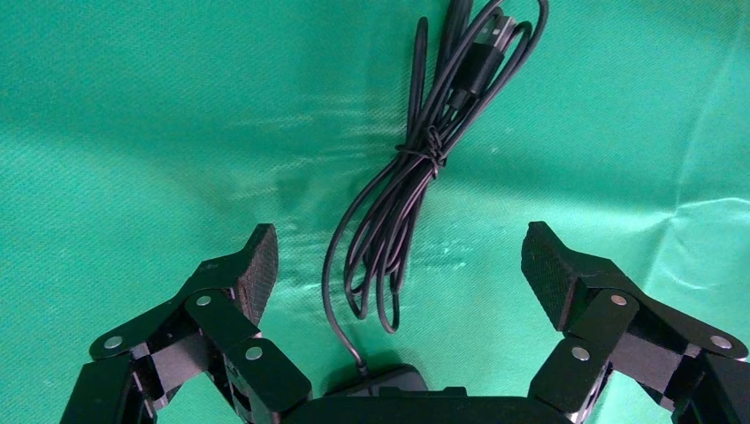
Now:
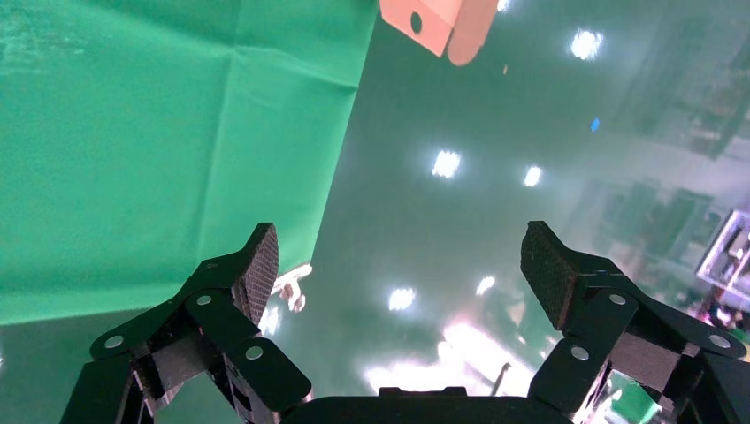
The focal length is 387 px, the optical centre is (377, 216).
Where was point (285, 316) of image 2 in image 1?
out of view
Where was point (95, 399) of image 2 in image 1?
on the gripper
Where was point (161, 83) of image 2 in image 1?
hidden
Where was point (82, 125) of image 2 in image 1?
hidden
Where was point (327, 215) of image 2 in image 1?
out of view
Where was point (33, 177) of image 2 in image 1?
out of view
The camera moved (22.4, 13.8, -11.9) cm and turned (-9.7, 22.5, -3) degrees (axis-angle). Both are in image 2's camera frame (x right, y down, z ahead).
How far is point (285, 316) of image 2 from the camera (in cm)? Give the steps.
Same point in image 1: out of view, so can't triangulate
Depth ~ 55.5 cm
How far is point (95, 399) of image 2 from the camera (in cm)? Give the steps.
Same point in image 1: it moves with the camera, so can't triangulate
Depth ~ 7.4 cm
